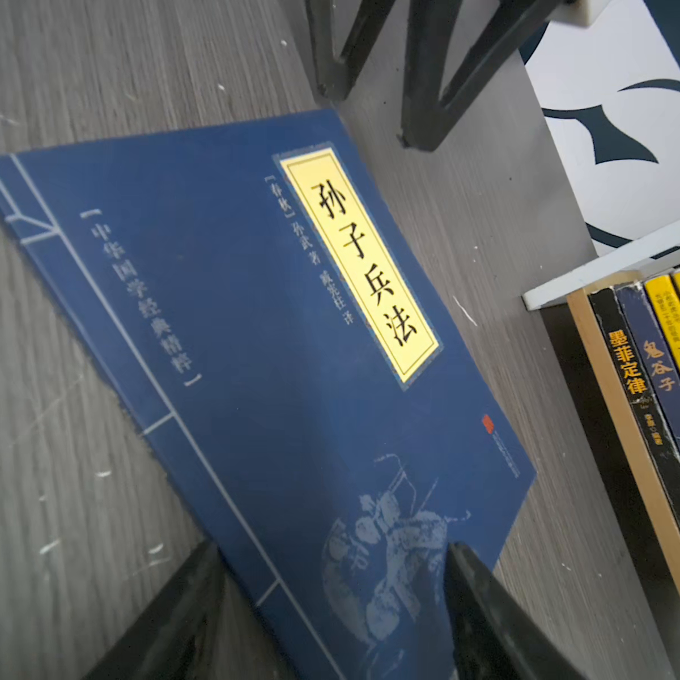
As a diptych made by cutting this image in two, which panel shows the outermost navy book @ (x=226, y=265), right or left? left
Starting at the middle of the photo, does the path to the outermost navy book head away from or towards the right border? away from
